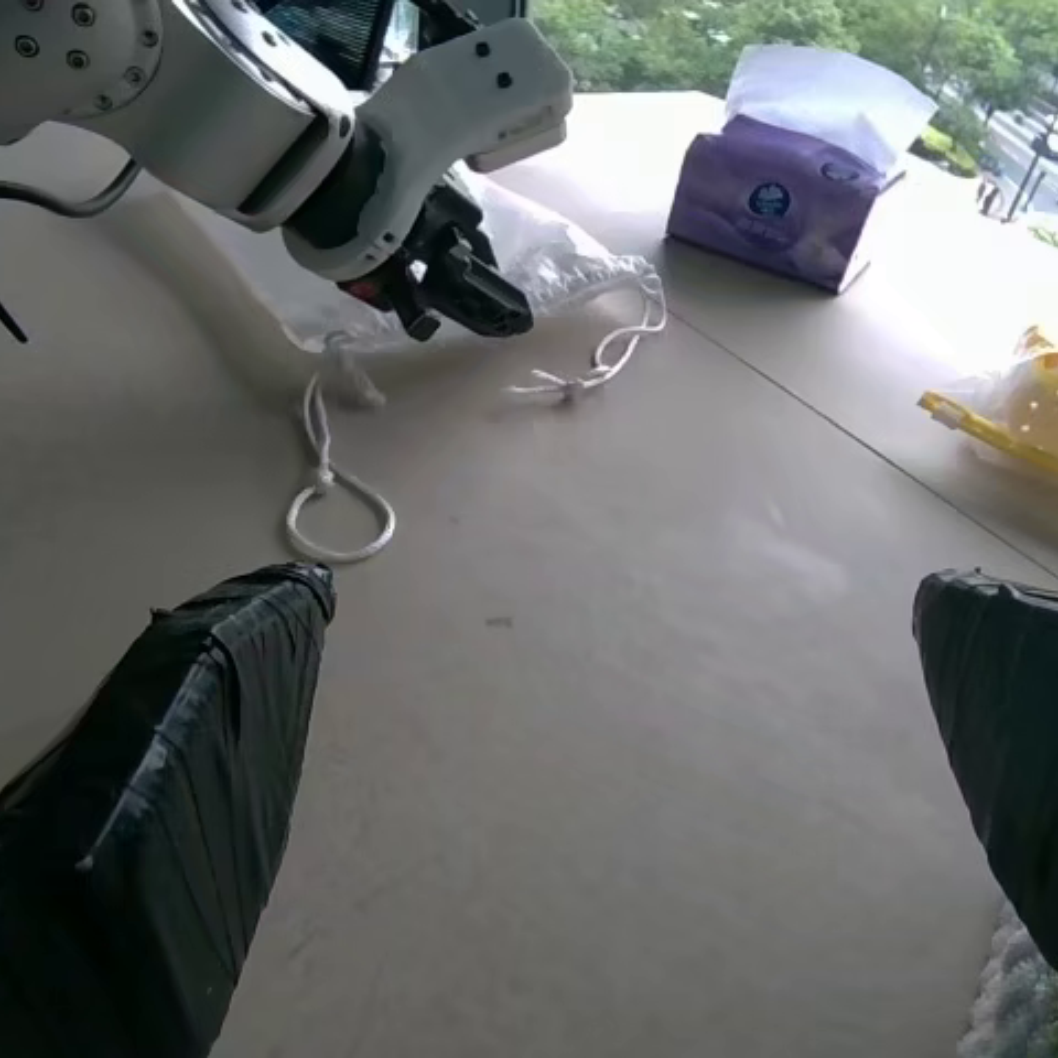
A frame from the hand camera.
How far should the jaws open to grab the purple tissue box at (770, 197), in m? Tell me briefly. The purple tissue box at (770, 197) measures 0.077 m across.
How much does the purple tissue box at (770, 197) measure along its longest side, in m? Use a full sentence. Lengthwise, the purple tissue box at (770, 197) comes in at around 0.117 m.
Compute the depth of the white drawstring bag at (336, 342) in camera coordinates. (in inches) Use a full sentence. From the lens, the white drawstring bag at (336, 342) is about 15.0 in away.
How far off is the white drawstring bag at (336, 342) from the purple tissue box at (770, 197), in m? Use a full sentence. The white drawstring bag at (336, 342) lies at a distance from the purple tissue box at (770, 197) of about 0.283 m.
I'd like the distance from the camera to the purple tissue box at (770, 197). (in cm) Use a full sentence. Relative to the camera, the purple tissue box at (770, 197) sits at a depth of 50.7 cm.
